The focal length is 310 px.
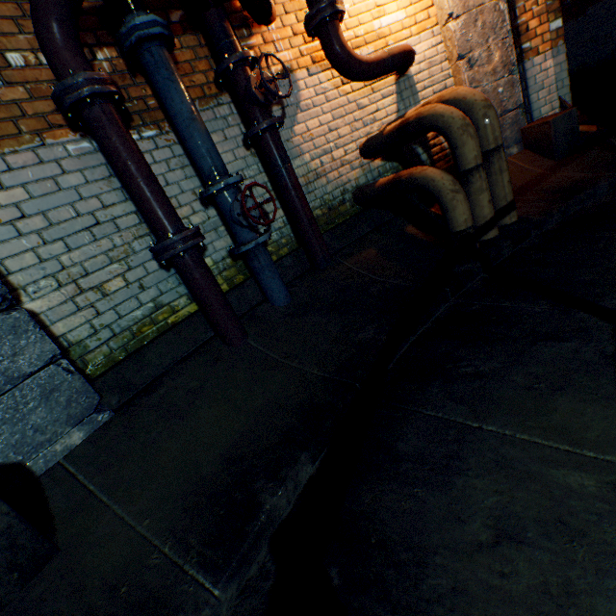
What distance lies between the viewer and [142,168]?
2041mm

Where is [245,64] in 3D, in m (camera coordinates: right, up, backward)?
(-0.51, 1.98, -2.51)

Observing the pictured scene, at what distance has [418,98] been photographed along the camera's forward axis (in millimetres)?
3666

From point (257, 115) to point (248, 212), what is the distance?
0.95 m

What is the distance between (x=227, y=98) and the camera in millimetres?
2797

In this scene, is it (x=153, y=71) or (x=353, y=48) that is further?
(x=353, y=48)

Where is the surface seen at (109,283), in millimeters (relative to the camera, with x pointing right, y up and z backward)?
(-1447, 179, -2242)

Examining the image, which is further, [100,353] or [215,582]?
[100,353]

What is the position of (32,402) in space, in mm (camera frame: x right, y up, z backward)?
(-1558, -536, -1740)

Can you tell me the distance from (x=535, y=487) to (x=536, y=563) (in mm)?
243

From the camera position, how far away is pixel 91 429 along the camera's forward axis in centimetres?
194

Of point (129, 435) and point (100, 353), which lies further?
point (100, 353)

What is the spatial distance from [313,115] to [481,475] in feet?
11.2

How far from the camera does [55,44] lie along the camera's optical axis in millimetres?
1760

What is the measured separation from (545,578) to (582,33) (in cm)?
1350

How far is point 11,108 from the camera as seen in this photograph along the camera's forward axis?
1922 millimetres

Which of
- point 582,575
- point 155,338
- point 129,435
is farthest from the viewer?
point 155,338

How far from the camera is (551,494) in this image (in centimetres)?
104

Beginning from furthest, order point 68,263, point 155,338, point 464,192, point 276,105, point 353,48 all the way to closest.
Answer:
point 353,48 > point 276,105 > point 464,192 > point 155,338 > point 68,263

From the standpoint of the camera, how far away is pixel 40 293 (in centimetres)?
197

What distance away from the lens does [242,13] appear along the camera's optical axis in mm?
2797

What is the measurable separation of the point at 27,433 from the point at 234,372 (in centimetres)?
118

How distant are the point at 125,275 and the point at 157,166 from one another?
3.05 feet
